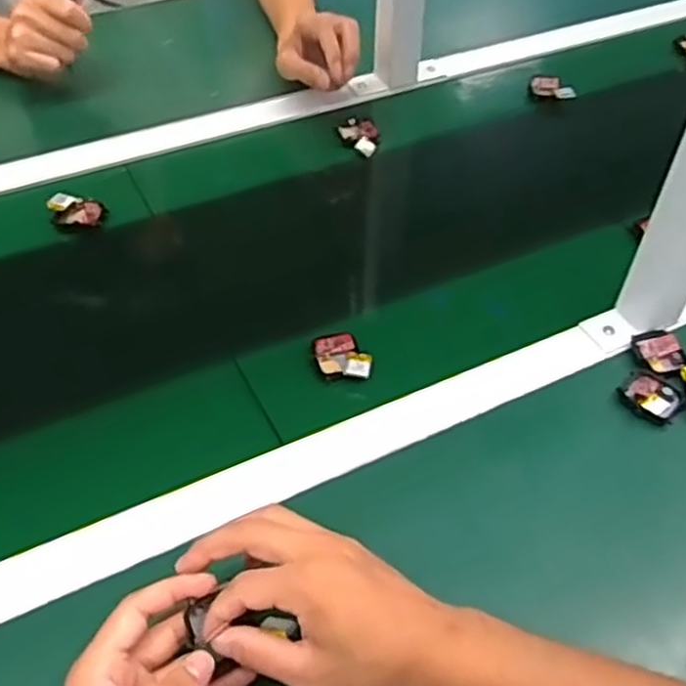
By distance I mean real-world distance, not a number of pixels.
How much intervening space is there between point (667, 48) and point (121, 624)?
919mm

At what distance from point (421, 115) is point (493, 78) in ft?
0.314

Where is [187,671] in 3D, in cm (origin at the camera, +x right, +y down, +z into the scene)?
(-8.2, 17.4, 40.0)

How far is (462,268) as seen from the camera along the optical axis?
1.037 m

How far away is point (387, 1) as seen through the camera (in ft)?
2.670

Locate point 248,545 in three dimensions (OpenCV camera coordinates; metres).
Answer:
(-0.052, 0.111, 0.416)

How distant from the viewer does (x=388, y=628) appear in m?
0.387

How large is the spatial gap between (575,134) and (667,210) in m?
0.342

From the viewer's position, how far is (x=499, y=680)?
1.253 feet

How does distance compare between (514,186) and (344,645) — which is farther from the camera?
(514,186)

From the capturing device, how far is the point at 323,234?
1.310 metres

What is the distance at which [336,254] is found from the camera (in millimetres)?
1329

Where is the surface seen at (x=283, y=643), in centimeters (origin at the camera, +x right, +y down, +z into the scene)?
(-3.1, 15.8, 39.7)

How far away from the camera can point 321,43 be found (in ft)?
2.531

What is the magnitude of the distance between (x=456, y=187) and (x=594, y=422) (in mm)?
480

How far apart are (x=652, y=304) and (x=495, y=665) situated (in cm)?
35.0

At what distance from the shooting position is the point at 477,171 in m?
0.954

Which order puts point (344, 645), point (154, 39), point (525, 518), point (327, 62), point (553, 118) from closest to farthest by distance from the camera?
point (344, 645) < point (525, 518) < point (327, 62) < point (553, 118) < point (154, 39)

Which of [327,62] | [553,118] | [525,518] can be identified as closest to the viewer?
[525,518]

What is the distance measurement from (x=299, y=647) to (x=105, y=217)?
1.570 ft

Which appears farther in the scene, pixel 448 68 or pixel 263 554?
pixel 448 68

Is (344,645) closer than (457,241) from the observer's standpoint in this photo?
Yes

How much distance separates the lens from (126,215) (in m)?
0.728
